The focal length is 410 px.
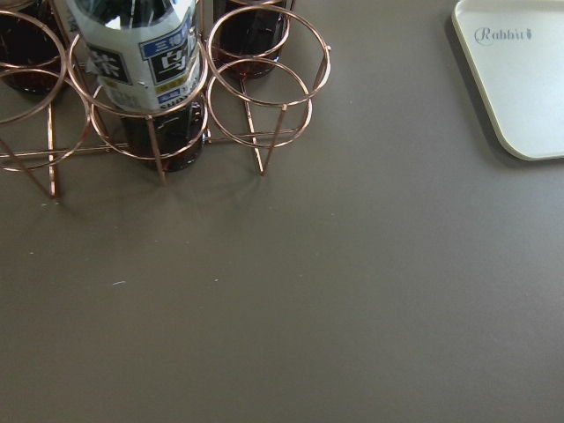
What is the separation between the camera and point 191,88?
257mm

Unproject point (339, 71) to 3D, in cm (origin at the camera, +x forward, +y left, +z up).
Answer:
(43.4, -6.1, 15.0)

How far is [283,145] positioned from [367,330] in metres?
0.185

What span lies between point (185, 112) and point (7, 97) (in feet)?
0.635

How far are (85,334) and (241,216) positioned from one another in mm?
153

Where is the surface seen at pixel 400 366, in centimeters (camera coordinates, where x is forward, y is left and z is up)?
(34.5, -10.0, -12.9)

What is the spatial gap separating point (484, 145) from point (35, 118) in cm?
43.9

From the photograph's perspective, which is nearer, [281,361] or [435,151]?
[281,361]

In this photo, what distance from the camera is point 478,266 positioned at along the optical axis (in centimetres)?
39.0

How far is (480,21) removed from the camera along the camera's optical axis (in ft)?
1.620

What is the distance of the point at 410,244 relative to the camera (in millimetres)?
383

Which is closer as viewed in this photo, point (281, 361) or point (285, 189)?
point (281, 361)

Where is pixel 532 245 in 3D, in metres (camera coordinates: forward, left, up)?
(0.409, -0.251, -0.032)

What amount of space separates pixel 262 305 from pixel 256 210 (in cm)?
8.4

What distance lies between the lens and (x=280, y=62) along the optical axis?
42.3cm

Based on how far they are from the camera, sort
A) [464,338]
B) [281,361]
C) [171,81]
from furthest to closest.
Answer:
[464,338] > [281,361] > [171,81]

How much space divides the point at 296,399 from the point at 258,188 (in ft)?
0.592

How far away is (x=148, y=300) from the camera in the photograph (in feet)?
1.065

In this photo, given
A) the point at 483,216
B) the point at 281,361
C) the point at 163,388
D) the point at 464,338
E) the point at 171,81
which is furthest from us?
the point at 483,216

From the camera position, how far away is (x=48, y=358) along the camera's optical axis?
299 mm

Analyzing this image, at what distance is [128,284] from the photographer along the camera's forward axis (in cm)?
32.6

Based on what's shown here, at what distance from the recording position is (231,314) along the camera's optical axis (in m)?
0.333

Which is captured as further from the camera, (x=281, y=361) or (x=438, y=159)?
(x=438, y=159)
